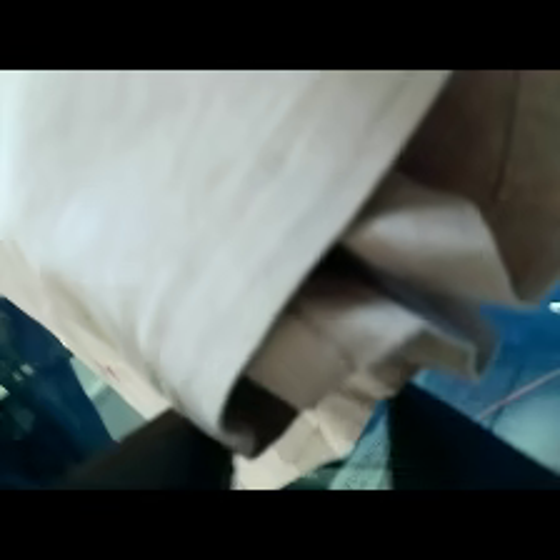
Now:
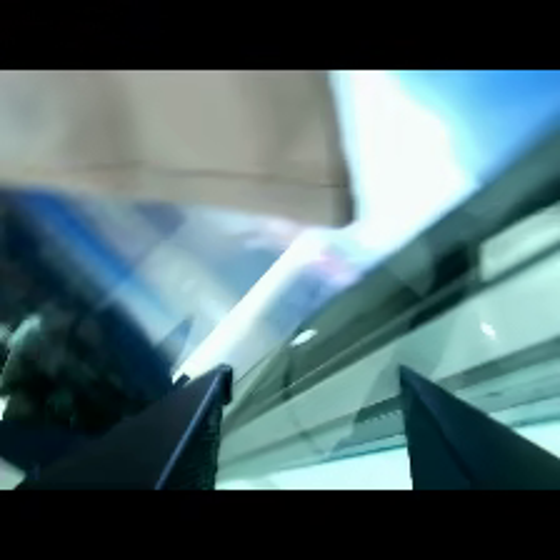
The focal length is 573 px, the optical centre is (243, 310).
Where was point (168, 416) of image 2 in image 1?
on the gripper
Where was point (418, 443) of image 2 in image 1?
on the gripper
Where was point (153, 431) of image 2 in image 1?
on the gripper
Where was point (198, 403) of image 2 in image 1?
on the gripper
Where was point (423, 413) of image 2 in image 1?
on the gripper
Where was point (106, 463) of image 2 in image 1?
on the gripper
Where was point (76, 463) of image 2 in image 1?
on the gripper
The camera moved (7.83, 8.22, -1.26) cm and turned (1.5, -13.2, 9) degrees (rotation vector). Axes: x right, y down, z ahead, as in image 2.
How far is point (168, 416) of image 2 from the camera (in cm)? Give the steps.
Match in image 1: it moves with the camera, so can't triangulate
Depth by eye ≈ 12.8 cm
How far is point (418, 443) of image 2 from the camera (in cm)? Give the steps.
Match in image 1: it moves with the camera, so can't triangulate
Depth by eye ≈ 14.3 cm
